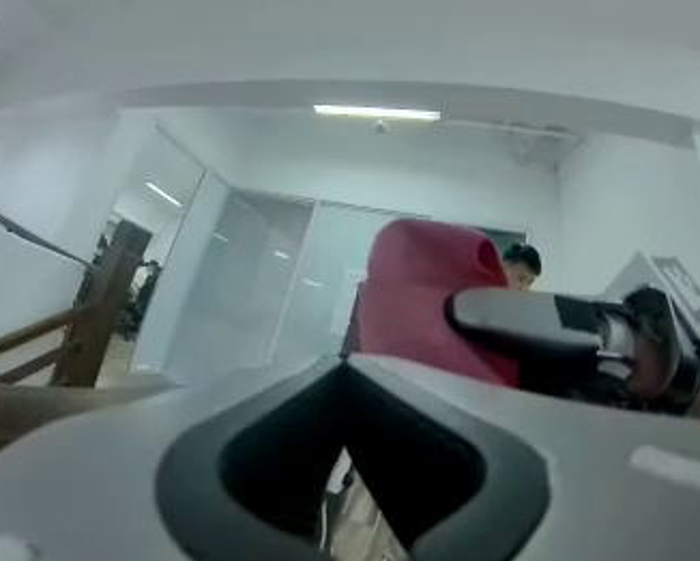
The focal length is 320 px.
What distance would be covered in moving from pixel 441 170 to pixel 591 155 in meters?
1.349

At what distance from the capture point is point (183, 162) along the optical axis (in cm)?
296.7

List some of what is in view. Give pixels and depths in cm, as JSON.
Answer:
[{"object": "cloth", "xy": [419, 291], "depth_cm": 16.2}]

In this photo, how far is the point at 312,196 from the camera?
10.373 ft

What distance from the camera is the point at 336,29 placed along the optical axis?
4.147 feet

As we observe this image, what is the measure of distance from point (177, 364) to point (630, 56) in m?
4.035

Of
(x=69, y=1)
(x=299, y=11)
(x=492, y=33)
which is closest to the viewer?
(x=492, y=33)

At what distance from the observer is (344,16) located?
127.5 cm

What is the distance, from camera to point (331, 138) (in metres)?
3.245

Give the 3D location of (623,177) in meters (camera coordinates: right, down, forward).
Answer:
(1.647, -0.529, 1.539)

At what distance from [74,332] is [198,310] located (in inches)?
75.83

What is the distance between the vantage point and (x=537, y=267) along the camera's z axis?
53.07 inches

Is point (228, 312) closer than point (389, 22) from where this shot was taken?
No

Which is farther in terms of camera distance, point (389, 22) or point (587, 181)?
point (587, 181)

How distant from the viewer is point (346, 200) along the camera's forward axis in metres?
3.076

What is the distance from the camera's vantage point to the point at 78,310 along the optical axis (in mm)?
1259

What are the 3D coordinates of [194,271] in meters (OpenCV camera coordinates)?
(-1.639, -0.046, 3.263)

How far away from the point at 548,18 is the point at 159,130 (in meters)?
2.975
